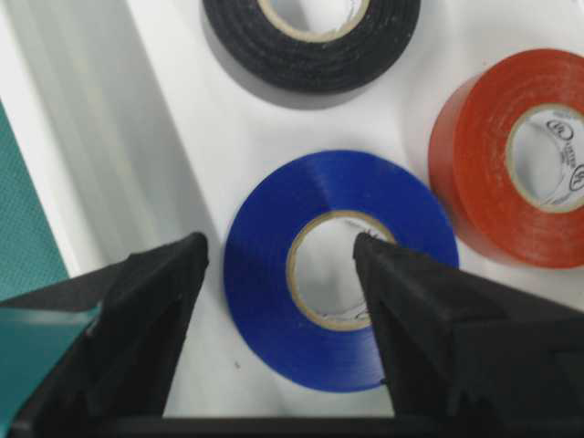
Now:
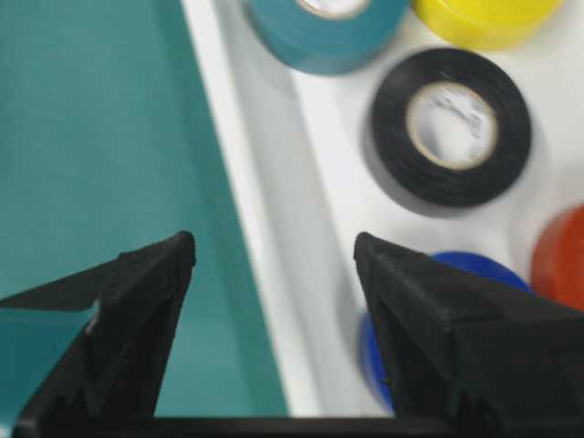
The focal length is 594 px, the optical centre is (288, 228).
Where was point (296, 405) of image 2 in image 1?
hidden
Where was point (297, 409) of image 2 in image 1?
hidden
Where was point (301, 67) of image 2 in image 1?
out of view
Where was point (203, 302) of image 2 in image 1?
[15, 259]
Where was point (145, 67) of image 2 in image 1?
out of view
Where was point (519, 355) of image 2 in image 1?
on the gripper
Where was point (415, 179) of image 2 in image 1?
[269, 62]
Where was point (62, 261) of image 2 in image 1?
out of view
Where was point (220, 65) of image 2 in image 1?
out of view
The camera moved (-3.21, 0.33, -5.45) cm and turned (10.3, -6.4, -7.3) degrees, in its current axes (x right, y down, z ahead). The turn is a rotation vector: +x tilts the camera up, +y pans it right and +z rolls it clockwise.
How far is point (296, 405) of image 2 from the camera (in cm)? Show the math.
In image 1: hidden, so can't triangulate
Estimated depth ≈ 19.8 cm
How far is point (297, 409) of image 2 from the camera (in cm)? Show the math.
In image 1: hidden, so can't triangulate
Estimated depth ≈ 19.8 cm
